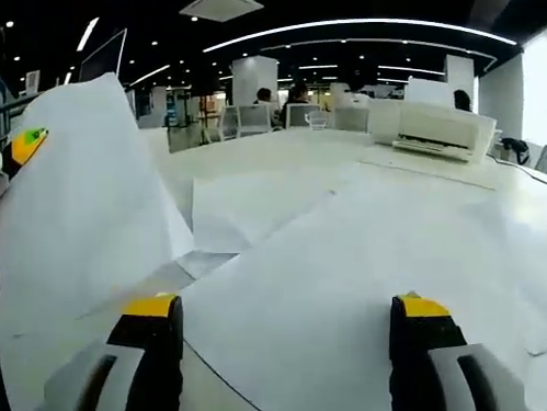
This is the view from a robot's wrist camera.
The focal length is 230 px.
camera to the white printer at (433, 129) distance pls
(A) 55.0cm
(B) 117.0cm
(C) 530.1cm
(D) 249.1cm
A
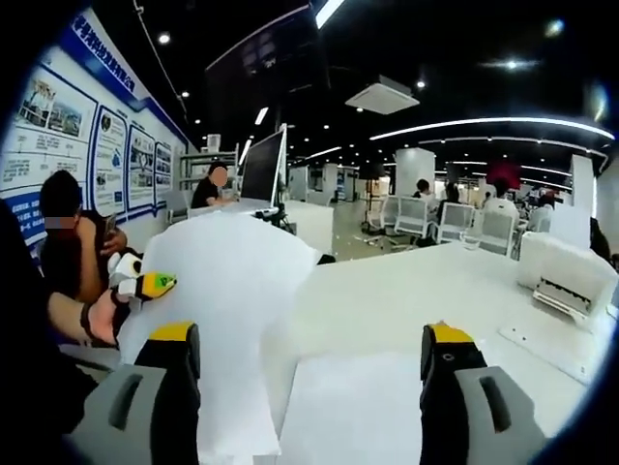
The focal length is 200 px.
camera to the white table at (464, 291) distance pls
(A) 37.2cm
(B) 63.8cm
A
